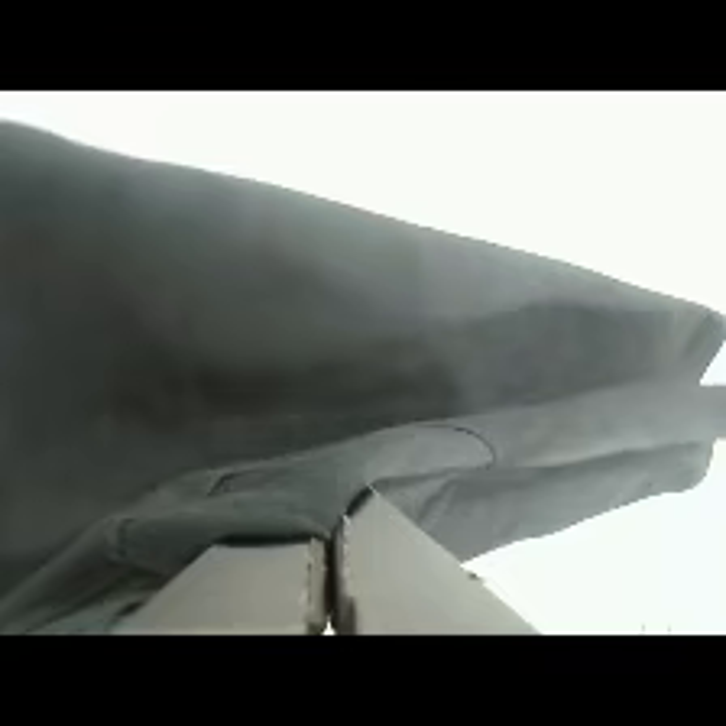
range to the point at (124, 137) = 21.5 cm.
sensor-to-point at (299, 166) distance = 25.8 cm.
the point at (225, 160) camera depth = 23.9 cm.
